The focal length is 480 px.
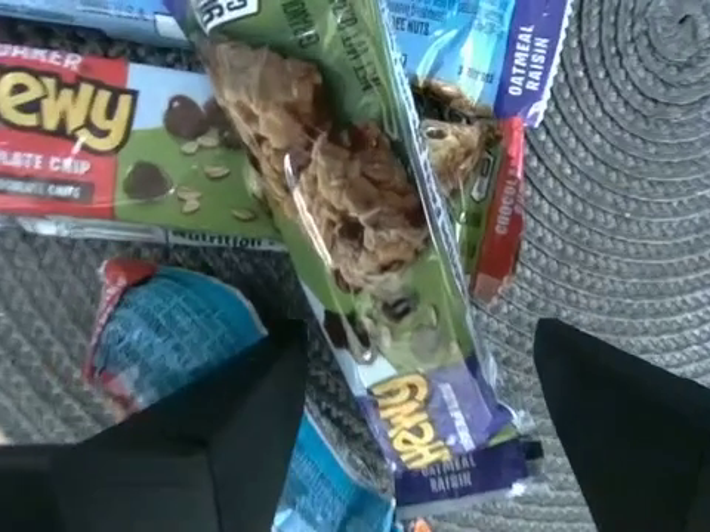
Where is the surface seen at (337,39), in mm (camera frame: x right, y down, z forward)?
(-2, -33, 71)

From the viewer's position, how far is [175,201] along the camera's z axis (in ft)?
0.284

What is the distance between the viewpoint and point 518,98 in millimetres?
98

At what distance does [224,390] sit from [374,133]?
4.5cm

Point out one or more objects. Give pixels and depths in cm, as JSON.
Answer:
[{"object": "chocolate-chip bar", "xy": [58, 141], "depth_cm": 8.2}, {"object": "green-and-purple bar", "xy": [361, 251], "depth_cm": 8.0}]

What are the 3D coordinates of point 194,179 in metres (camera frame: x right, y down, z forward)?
(-0.028, -0.015, 0.086)

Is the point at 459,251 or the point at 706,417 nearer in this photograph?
the point at 706,417

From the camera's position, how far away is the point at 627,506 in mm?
74

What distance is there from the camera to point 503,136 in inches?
3.83

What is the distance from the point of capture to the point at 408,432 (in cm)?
9.8

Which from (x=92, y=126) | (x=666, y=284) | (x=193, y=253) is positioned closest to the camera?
(x=92, y=126)

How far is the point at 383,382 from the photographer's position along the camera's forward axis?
0.092 meters

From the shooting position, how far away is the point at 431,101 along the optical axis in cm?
9.4

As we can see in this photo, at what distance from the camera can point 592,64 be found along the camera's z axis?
0.109m

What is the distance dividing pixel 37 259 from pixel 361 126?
73mm

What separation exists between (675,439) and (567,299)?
6.0cm

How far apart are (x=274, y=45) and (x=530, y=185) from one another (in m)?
0.068

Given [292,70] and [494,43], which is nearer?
[292,70]
